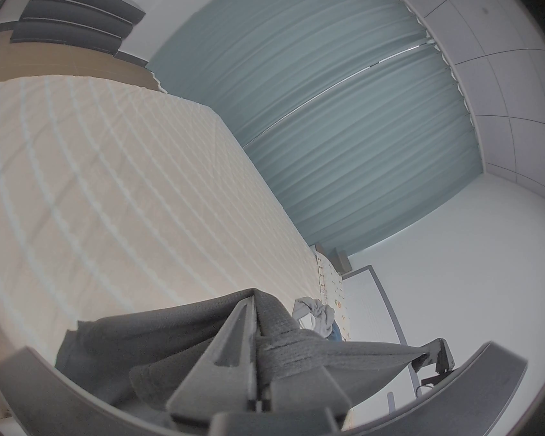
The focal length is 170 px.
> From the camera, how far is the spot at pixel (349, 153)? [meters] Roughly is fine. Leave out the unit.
1.5
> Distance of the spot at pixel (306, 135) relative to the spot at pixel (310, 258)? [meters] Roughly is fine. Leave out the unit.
1.1
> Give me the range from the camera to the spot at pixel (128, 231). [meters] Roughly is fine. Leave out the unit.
0.3
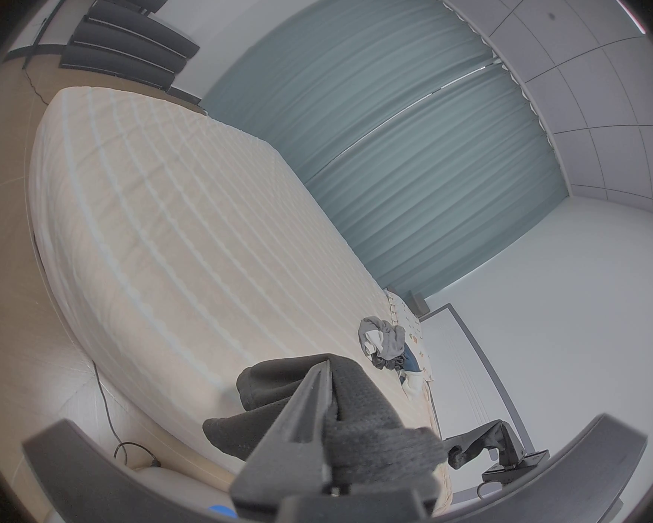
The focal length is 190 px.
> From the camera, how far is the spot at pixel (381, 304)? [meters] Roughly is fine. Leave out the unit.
1.3
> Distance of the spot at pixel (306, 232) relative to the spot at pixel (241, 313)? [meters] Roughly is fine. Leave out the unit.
0.6
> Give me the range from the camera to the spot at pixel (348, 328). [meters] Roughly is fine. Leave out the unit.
0.7
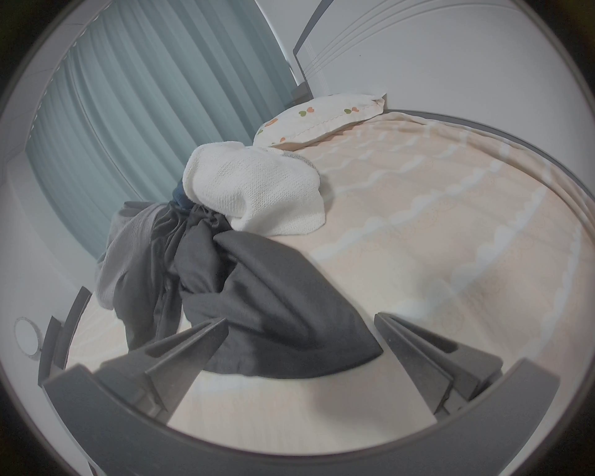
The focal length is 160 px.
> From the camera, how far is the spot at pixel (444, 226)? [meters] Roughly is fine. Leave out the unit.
0.1
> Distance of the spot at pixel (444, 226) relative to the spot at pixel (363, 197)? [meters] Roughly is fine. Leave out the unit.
0.1
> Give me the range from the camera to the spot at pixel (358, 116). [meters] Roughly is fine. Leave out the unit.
0.4
